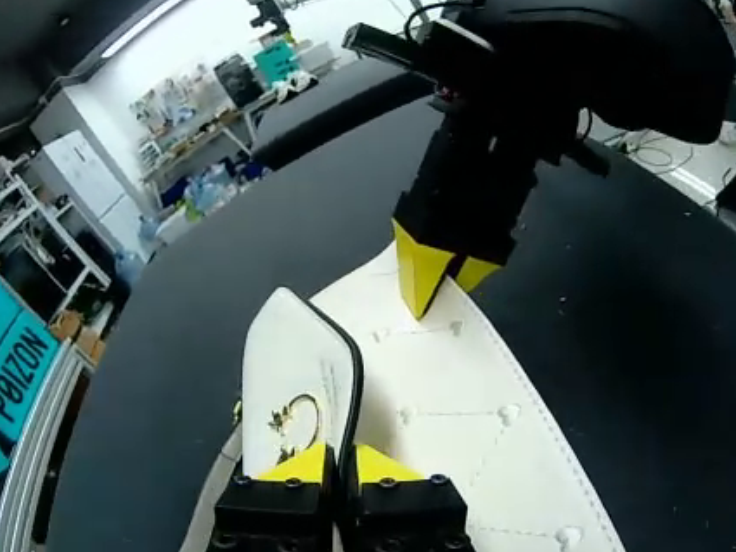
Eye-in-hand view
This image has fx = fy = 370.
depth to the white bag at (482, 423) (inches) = 4.4
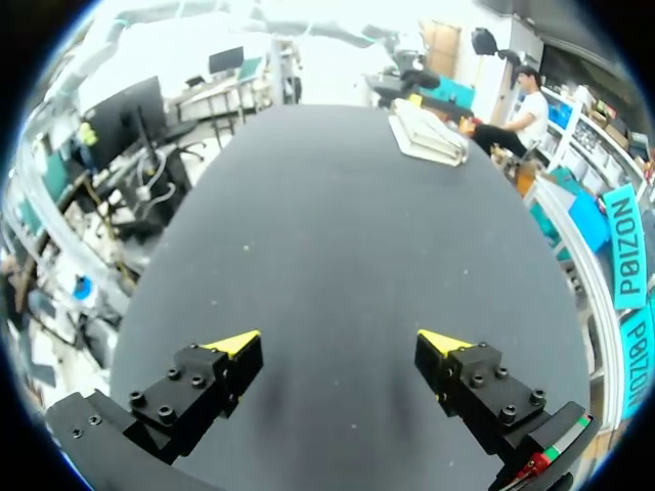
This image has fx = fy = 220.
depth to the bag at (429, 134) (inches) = 15.2
